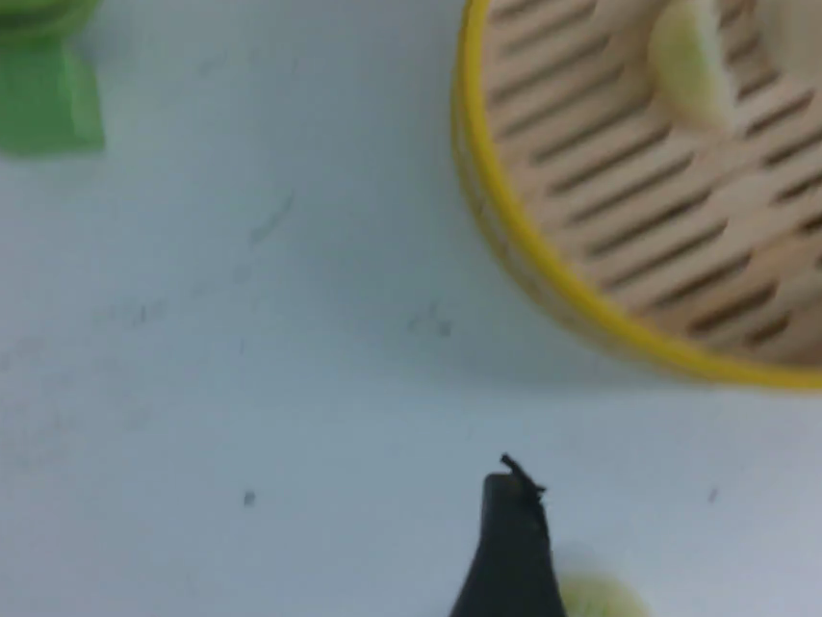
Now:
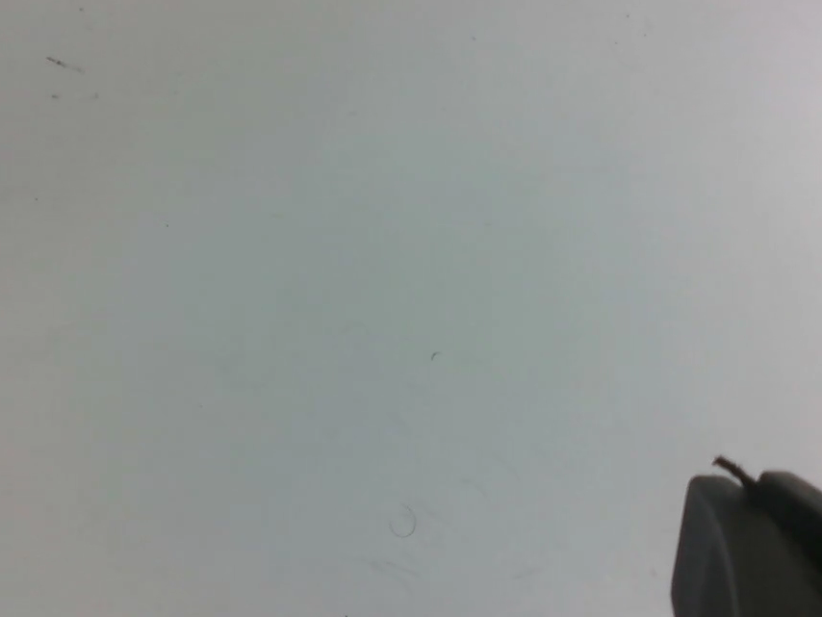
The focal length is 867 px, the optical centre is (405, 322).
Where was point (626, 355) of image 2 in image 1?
out of view
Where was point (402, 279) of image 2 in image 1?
out of view
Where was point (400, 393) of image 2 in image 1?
out of view
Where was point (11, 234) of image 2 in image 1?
out of view
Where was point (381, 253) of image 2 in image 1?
out of view
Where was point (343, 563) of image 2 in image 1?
out of view
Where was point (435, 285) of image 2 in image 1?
out of view
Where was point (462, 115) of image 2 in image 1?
out of view
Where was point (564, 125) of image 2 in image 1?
out of view
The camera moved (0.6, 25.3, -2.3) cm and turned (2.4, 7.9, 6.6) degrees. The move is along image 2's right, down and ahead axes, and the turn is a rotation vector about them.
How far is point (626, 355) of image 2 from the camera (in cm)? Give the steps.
Match in image 1: out of view, so can't triangulate
Depth ~ 35.3 cm
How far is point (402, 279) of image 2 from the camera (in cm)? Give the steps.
Match in image 1: out of view, so can't triangulate
Depth ~ 34.3 cm
